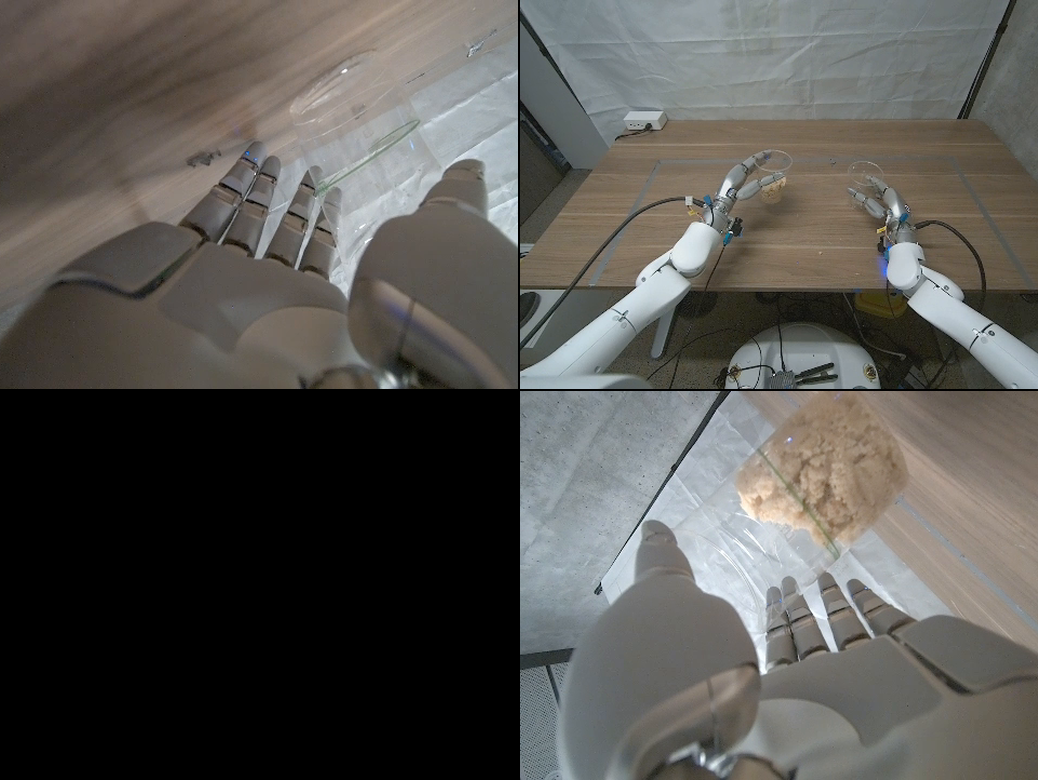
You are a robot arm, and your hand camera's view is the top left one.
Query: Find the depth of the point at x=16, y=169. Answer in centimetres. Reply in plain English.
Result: The distance between the camera and the point at x=16, y=169 comes out to 7.7 cm.
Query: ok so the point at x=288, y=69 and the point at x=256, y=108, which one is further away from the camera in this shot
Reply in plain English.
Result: Of the two, the point at x=288, y=69 and the point at x=256, y=108, the farther is the point at x=256, y=108.
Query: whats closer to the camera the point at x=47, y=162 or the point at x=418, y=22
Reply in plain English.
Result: Measured from the camera, the closer of the point at x=47, y=162 and the point at x=418, y=22 is the point at x=47, y=162.
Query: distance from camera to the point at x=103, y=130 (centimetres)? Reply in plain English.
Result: From the viewpoint of this photo, the point at x=103, y=130 is 7.8 cm away.
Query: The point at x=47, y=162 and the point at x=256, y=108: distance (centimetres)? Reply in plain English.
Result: The distance of the point at x=47, y=162 from the point at x=256, y=108 is about 8.0 cm.
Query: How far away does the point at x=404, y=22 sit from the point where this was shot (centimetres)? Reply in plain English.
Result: The point at x=404, y=22 is at a depth of 10.8 cm.
